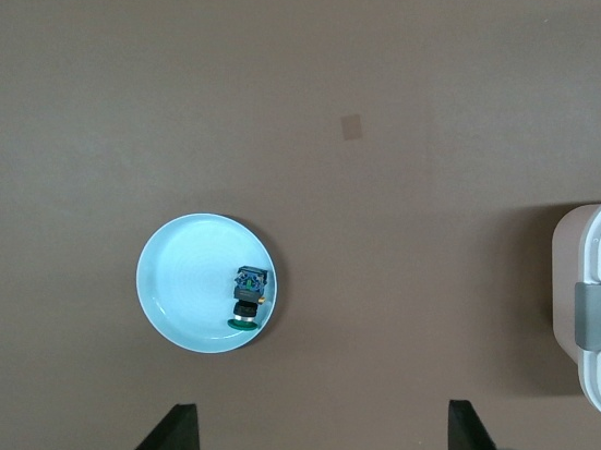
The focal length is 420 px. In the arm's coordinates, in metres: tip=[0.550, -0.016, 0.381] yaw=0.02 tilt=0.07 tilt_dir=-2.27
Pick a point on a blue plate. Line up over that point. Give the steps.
Blue plate: at (190, 262)
Spot straight below the gripper: (359, 254)
Offset right in the image ~ -0.225 m
Offset up in the image ~ -0.007 m
Image right, in the arm's axes = (cos(yaw), sin(yaw)) = (cos(0.02), sin(0.02)) = (1.000, 0.020)
Image up, in the arm's axes = (-sin(yaw), cos(yaw)) = (-0.020, 1.000)
Move = offset right * image right + offset up * image up = -0.225 * (1.000, 0.020) + (-0.007) * (-0.020, 1.000) = (-0.225, -0.011) m
Target = tip + move = (0.550, -0.016) + (-0.225, -0.011) = (0.325, -0.027) m
Distance to move = sqrt((-0.225)**2 + (-0.011)**2) = 0.225 m
Lined up before the move (within 0.02 m)? 0.225 >= 0.02, so no
